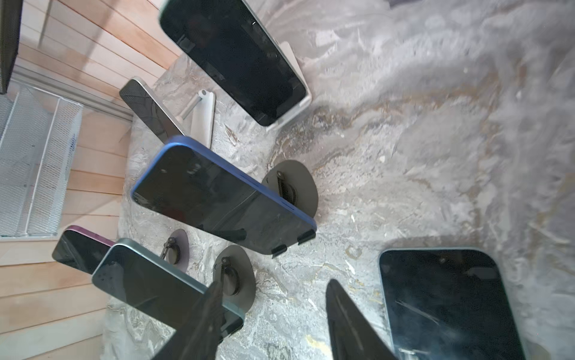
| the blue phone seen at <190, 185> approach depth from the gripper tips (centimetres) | 5.8 |
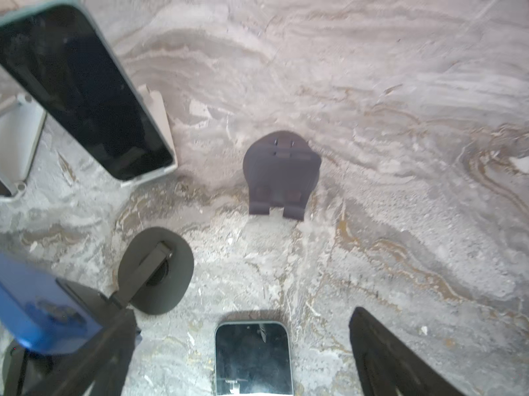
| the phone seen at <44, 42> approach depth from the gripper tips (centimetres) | 11.6 |
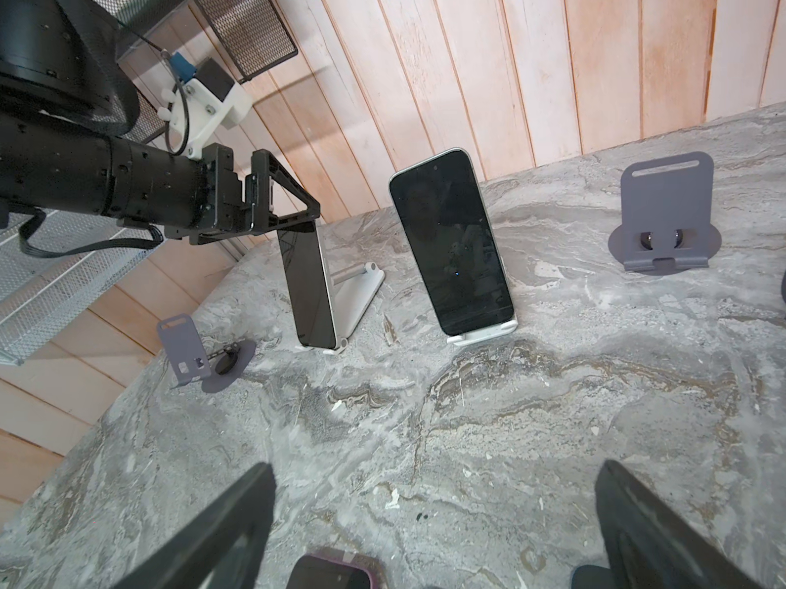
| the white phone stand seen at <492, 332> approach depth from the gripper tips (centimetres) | 19.6 |
